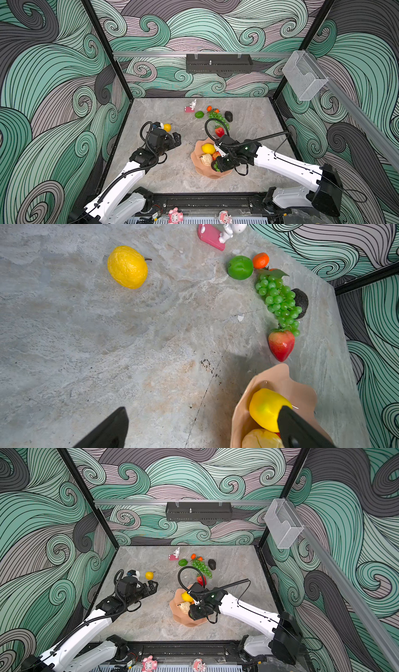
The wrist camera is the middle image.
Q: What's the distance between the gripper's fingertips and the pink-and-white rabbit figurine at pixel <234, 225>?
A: roughly 35.7 cm
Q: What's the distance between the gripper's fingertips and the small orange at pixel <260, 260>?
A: roughly 41.5 cm
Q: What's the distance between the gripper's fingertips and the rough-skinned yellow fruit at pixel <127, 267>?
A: roughly 20.2 cm
